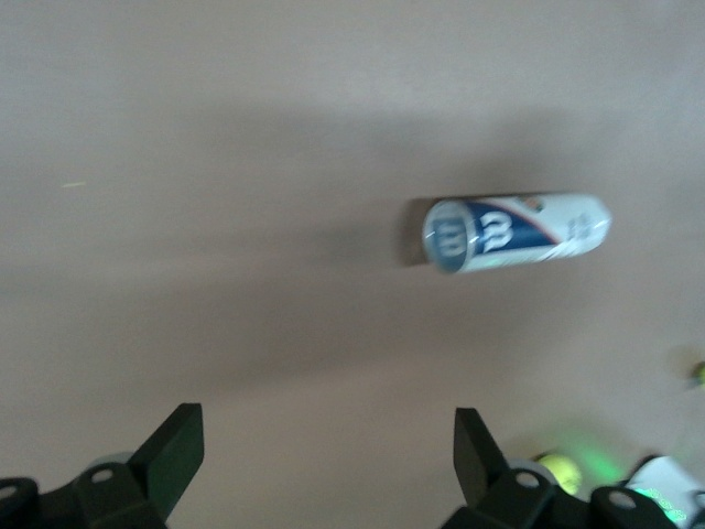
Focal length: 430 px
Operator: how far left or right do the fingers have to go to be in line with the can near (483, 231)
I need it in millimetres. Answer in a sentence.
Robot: The left-right offset of the can near (483, 231) with respect to the end effector is 135 mm to the right.
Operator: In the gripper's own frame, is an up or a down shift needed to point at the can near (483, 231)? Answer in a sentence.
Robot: In the gripper's frame, pointing straight at the can near (483, 231) requires the gripper to move up.
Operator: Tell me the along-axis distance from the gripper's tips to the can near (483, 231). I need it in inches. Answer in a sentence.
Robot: The fingertips would draw even with the can near (483, 231) after a forward move of 10.4 in.
